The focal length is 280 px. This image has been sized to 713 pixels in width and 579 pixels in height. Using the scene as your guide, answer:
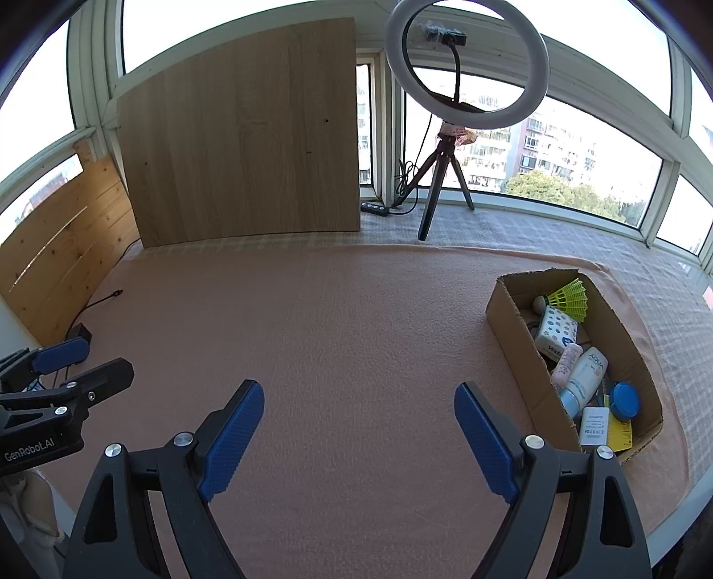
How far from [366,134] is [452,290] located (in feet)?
1.253

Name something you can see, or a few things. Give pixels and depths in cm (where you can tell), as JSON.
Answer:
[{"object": "tissue pack", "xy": [555, 332], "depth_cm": 26.3}, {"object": "pink blanket", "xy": [357, 312], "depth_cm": 36.0}, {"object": "wooden board", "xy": [241, 134], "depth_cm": 38.9}, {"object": "yellow shuttlecock", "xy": [570, 296], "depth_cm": 29.2}, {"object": "blue-lidded jar", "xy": [624, 399]}, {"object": "white adapter box", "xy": [595, 426]}]

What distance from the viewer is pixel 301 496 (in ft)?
0.683

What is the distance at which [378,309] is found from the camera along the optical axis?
1.189 ft

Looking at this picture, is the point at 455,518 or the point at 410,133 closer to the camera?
the point at 455,518

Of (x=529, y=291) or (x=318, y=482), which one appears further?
(x=529, y=291)

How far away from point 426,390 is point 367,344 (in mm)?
89

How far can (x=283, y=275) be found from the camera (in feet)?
1.379

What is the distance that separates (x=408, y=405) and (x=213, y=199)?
0.506 m

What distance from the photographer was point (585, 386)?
22.3 centimetres

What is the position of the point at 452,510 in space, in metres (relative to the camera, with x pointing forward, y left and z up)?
(0.191, -0.087, -0.183)

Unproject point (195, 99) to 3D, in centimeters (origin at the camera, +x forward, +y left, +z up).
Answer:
(33.5, 30.6, 39.8)

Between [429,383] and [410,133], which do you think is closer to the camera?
[429,383]

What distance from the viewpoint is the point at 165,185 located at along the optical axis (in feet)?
1.448

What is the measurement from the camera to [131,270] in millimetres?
476

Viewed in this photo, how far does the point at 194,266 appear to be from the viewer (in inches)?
18.02

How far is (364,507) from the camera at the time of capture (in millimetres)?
201

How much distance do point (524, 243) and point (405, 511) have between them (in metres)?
0.509
